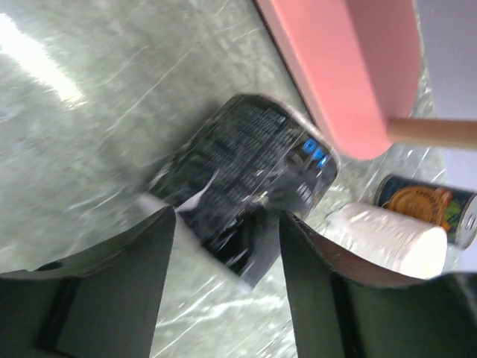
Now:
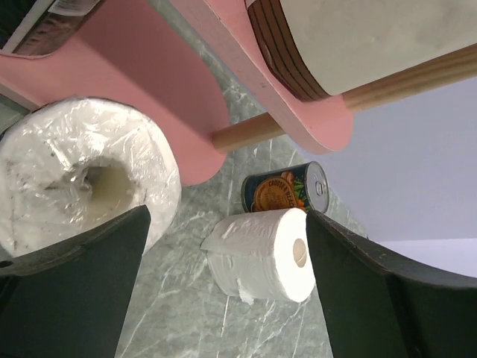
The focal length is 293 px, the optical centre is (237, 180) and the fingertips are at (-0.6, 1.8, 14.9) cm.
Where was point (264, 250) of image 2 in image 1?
[395, 252]
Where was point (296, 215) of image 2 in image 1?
[440, 235]
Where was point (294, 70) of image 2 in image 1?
out of view
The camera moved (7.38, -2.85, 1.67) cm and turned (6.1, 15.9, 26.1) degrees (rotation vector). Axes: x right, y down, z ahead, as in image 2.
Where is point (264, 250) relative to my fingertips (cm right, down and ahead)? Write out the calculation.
Match in image 1: (395, 252)
Lens distortion: small
Corrected for the turn = (395, 252) rotated by (-6.1, -15.9, -26.1) degrees = (326, 222)
Disparity in x = 326 - 264 = 62 px
Pixels from centre = 326 - 237 = 89 px
Depth = (focal length * move right - pixels from centre * move ahead) / disparity = (293 * 7.38 - 89 * 1.67) / 62 = (2162.34 - 148.63) / 62 = 2013.71 / 62 = 32.5 cm
Right of the camera = (x - centre x) * depth / focal length = (264 - 237) * 32.5 / 293 = 3.0 cm
Down from the camera = (y - centre y) * depth / focal length = (250 - 180) * 32.5 / 293 = 7.8 cm
From the fingertips = (right, down, depth) - fingertips = (3.0, 7.8, 32.5) - (-0.6, 1.8, 14.9) = (3.6, 6.0, 17.6) cm
If I closed now, would that point be between the fingertips? no
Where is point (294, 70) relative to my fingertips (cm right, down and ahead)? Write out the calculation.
Match in image 1: out of view, so can't triangulate
Depth: about 16.3 cm
Right of the camera = (x - centre x) * depth / focal length = (294 - 237) * 16.3 / 293 = 3.2 cm
Down from the camera = (y - centre y) * depth / focal length = (70 - 180) * 16.3 / 293 = -6.1 cm
From the fingertips = (right, down, depth) - fingertips = (3.2, -6.1, 16.3) - (-0.6, 1.8, 14.9) = (3.8, -7.9, 1.4) cm
If I closed now, would that point be between the fingertips? no
